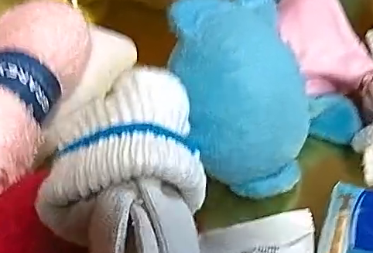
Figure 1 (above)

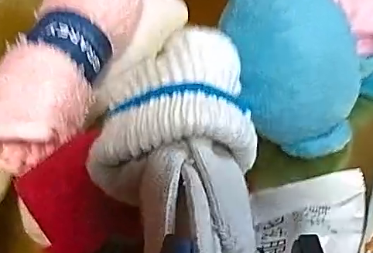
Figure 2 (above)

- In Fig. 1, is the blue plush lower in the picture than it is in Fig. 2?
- yes
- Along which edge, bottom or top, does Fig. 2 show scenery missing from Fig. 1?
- bottom
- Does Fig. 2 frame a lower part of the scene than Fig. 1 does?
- yes
